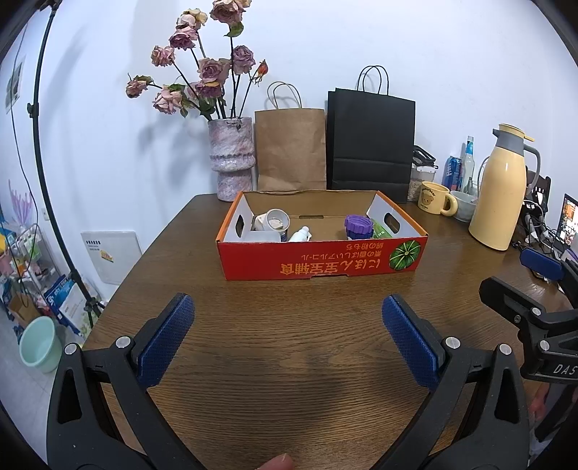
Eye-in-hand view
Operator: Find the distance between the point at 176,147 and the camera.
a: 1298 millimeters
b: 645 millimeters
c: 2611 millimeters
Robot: b
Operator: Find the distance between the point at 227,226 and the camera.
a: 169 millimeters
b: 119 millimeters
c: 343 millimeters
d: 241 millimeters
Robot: c
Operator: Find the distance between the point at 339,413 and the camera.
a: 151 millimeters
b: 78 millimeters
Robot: a
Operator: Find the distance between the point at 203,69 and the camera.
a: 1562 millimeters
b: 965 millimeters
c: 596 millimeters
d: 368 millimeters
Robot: d
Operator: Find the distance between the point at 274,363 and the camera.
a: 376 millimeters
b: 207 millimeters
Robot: b
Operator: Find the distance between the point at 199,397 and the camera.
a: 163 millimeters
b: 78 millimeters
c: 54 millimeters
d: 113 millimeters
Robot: a
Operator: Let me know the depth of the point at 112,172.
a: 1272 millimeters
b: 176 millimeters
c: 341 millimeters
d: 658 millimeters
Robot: d
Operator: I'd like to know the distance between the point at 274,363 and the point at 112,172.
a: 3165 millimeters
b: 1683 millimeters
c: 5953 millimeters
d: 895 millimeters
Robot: d
